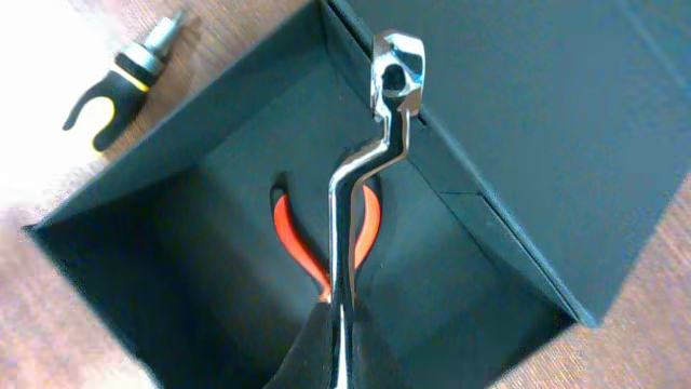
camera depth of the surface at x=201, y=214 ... 9.5 inches.
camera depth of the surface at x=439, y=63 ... 6.5 inches.
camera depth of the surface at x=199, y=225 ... 9.5 inches.
